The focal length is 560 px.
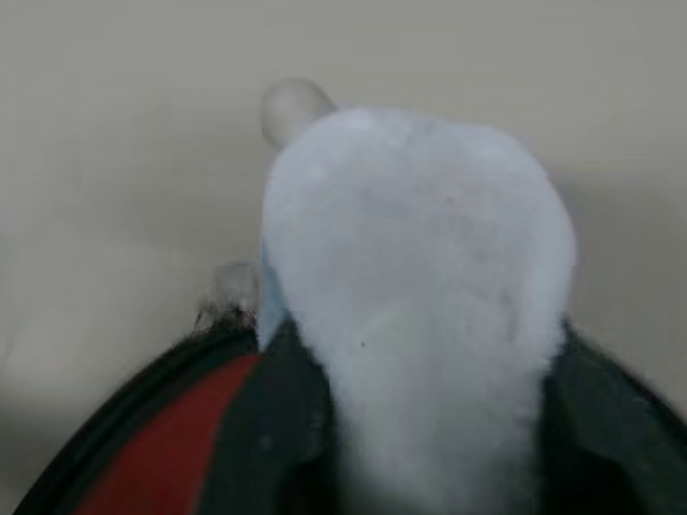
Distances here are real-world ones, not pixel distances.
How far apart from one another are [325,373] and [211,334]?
0.282ft

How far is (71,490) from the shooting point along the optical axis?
0.432 ft

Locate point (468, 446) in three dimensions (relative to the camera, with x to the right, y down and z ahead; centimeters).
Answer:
(1.4, 2.1, 6.3)

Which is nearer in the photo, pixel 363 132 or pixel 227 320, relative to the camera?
pixel 363 132

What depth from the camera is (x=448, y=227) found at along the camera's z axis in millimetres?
73

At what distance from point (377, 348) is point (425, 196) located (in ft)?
0.074

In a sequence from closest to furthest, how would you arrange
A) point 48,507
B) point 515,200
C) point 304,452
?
point 304,452 → point 515,200 → point 48,507

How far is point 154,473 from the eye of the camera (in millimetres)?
129

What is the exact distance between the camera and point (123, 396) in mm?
142

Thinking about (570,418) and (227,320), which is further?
(227,320)

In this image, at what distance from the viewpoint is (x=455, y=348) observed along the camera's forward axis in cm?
6.5

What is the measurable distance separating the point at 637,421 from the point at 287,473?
3.9 cm

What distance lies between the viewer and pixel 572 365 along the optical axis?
2.66 inches

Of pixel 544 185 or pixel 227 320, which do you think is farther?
pixel 227 320

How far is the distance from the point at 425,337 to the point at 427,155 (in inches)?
1.11

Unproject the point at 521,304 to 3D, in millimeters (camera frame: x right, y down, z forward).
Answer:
(22, 6, 69)

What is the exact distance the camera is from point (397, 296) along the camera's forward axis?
0.068 metres

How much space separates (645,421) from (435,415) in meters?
0.023

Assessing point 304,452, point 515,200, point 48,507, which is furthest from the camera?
point 48,507

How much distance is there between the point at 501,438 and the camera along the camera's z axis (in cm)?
6.4

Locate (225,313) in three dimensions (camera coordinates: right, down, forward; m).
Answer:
(-0.034, 0.016, 0.160)

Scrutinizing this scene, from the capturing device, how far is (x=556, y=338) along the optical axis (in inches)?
2.75

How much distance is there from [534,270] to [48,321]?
0.161m
